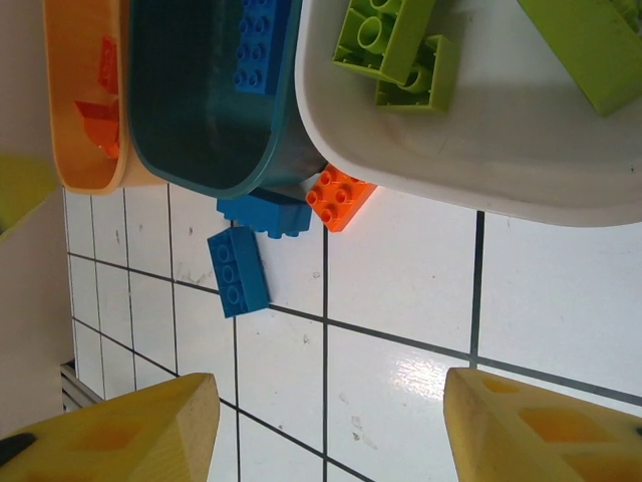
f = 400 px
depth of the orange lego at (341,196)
0.236 m
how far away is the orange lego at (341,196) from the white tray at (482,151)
0.082 m
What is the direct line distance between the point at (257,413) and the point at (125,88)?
0.270 m
